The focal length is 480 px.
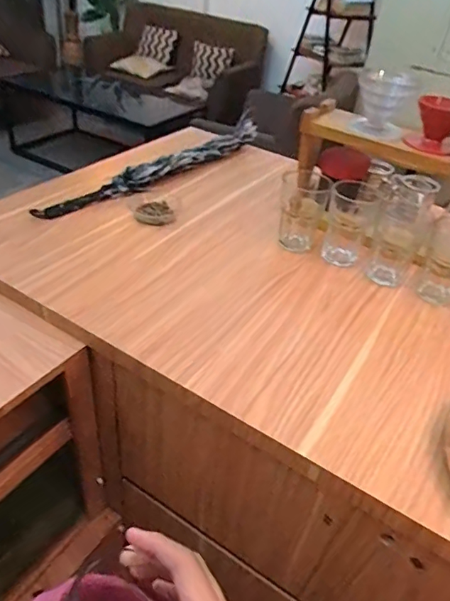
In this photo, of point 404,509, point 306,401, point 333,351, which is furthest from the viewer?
point 333,351

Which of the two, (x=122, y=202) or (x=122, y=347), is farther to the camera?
(x=122, y=202)

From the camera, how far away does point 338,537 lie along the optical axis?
582 millimetres

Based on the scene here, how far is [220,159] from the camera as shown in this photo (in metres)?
1.110

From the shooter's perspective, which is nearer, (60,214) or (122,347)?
(122,347)

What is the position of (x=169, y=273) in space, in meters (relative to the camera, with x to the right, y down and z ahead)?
(-0.091, -0.045, 0.777)

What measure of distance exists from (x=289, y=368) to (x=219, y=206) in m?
0.454

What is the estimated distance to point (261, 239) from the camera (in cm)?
90.8

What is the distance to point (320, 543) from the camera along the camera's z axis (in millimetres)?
613

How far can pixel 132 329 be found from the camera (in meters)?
0.677

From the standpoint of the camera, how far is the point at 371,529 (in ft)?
1.769

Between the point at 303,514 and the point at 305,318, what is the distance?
27.3 centimetres

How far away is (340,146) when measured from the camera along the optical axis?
0.939m

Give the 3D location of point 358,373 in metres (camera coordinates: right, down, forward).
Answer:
(0.182, 0.099, 0.650)

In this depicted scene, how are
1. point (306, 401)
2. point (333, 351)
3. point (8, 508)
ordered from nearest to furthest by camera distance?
point (306, 401) < point (333, 351) < point (8, 508)

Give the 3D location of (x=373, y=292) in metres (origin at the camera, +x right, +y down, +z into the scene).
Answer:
(0.249, -0.014, 0.799)

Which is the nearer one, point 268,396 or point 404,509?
point 404,509

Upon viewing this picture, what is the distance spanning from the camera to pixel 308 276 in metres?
0.817

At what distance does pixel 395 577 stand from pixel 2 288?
66.6 centimetres

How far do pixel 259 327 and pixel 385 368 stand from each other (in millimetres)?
185

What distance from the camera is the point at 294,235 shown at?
863mm

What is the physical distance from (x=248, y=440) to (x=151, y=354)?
173mm

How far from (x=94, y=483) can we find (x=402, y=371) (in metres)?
0.588
